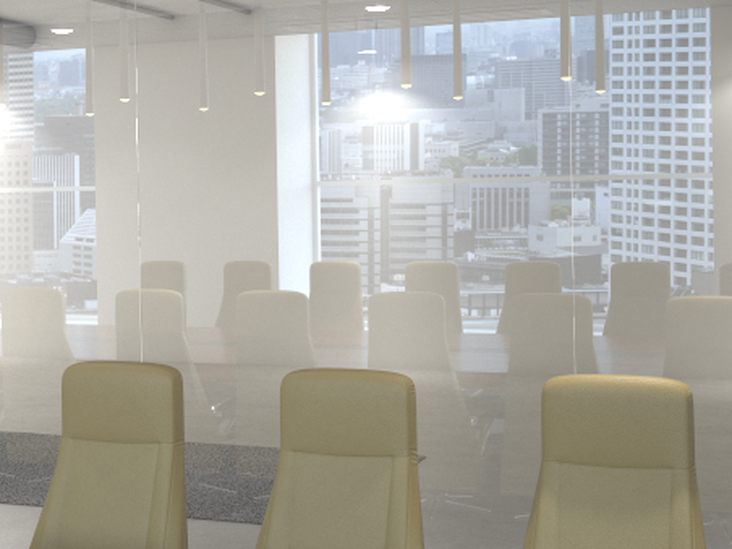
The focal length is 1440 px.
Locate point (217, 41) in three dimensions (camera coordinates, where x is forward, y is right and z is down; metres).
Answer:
(6.48, -0.67, -1.06)

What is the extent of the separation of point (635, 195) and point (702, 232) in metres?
0.30

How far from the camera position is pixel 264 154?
6438mm

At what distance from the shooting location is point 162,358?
665 centimetres

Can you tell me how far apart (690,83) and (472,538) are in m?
2.10

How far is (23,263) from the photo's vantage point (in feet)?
22.5

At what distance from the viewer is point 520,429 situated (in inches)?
243

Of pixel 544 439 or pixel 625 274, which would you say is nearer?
pixel 544 439

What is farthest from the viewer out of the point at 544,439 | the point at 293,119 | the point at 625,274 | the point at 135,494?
the point at 293,119

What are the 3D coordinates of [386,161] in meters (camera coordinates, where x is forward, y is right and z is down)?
(6.27, 0.09, -0.49)

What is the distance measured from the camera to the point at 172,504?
4.66m

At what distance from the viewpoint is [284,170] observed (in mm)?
6414

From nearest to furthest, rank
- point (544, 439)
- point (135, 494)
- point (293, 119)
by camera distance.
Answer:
point (544, 439)
point (135, 494)
point (293, 119)

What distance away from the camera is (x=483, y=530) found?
6.24m

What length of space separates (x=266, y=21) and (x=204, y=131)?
577 millimetres

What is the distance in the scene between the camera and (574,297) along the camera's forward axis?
6061 mm

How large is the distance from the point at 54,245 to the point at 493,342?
216 cm

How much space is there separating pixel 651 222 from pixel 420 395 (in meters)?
1.22

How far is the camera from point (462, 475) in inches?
246

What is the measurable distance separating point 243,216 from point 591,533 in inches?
106

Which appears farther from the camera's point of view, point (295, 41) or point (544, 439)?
point (295, 41)

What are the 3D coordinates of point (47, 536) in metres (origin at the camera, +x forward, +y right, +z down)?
(4.74, -1.06, 0.87)

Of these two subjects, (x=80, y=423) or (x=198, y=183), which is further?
(x=198, y=183)
